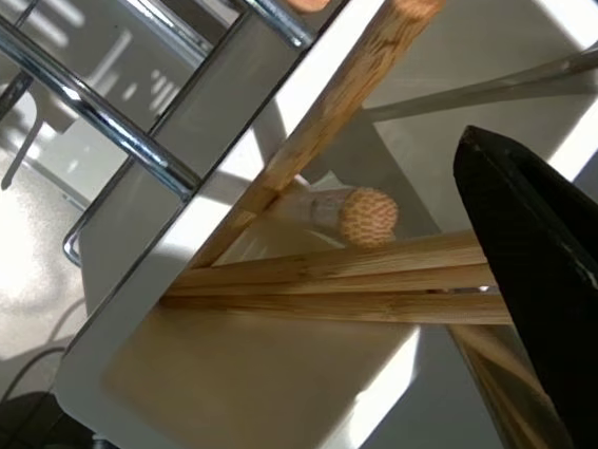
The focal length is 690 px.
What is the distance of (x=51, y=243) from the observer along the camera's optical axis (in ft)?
2.342

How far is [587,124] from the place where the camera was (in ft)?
0.635

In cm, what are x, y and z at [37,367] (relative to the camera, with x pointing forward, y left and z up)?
(74.4, 29.6, -16.3)

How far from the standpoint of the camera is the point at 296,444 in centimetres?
18.0

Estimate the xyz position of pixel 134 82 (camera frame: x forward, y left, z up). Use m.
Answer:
(0.561, 0.138, 0.118)

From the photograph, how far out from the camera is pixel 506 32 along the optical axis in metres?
0.196

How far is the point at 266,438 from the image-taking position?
0.184 m

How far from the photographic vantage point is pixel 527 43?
194 mm

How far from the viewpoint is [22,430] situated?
75.7 cm

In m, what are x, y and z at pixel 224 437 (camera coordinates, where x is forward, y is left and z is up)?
(0.180, 0.020, -0.056)

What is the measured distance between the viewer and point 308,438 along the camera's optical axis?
0.588ft

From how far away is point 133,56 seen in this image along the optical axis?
554mm
